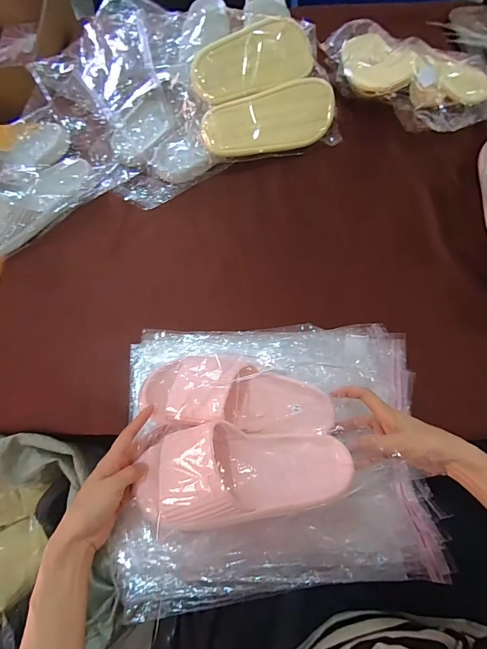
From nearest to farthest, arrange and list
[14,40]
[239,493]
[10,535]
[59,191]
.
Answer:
[239,493] < [10,535] < [59,191] < [14,40]

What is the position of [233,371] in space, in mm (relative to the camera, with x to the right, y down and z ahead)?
(-14, 62, 461)

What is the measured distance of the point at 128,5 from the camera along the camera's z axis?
0.83 meters

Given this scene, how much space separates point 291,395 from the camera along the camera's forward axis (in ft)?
1.61

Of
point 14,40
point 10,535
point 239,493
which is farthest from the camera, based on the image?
point 14,40

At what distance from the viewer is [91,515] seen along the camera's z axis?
36.2cm

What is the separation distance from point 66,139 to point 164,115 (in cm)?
19.0

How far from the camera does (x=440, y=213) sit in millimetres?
620

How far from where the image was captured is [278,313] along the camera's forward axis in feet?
2.02

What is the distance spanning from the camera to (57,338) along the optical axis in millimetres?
558

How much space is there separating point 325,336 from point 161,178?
0.42 meters

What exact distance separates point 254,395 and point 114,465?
7.79 inches

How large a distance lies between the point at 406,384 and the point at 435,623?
27.0 cm

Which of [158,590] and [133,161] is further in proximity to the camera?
[133,161]

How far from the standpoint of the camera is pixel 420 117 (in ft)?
1.93

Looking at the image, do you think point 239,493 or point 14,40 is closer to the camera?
point 239,493

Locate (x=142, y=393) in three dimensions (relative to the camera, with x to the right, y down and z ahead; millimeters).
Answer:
(-139, 96, 484)

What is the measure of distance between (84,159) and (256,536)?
2.235ft

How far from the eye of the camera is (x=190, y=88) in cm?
61.2

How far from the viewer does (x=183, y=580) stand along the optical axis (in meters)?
0.41

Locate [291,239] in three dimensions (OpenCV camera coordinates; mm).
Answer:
(85, -151, 616)

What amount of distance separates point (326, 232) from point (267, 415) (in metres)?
0.33

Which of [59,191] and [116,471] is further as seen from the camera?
[59,191]
